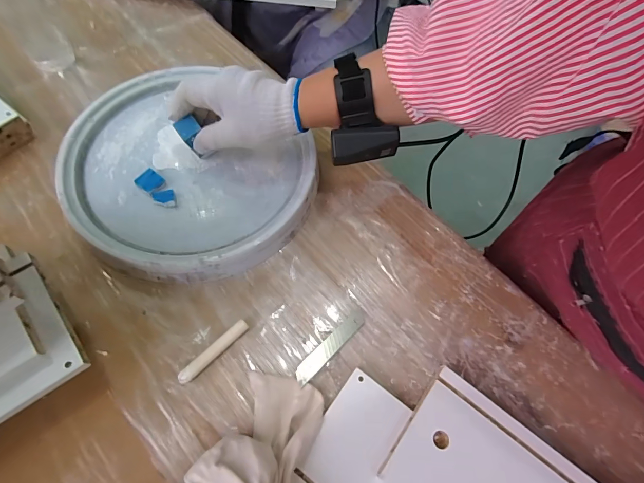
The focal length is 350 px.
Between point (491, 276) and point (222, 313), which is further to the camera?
point (491, 276)

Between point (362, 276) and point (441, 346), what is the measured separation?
115 mm

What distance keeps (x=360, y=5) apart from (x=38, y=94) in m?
0.600

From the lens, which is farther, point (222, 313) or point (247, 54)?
point (247, 54)

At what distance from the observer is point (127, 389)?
1.119ft

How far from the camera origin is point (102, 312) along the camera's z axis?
1.199 feet

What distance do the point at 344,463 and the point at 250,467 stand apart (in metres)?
0.084

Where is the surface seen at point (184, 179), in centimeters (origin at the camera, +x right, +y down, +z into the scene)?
(-16.6, -7.5, 42.5)

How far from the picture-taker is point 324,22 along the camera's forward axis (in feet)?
2.381

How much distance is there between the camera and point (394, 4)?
81.5 cm

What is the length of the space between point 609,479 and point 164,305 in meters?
0.473

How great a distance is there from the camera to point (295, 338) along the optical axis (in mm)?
377

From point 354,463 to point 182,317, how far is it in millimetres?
221

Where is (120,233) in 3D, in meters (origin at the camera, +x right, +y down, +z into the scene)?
(-0.221, -0.009, 0.387)

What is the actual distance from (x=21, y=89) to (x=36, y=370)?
41.4 cm

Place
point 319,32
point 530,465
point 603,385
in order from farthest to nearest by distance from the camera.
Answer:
point 319,32
point 603,385
point 530,465

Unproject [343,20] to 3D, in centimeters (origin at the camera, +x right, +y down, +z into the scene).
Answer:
(4.4, -45.6, 72.7)

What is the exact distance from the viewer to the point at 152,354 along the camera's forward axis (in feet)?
1.167

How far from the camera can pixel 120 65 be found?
1.714 feet

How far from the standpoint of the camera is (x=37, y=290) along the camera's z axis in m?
0.301

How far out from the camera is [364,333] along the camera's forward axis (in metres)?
0.384

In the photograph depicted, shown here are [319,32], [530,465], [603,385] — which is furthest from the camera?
[319,32]

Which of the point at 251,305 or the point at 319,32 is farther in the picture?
the point at 319,32
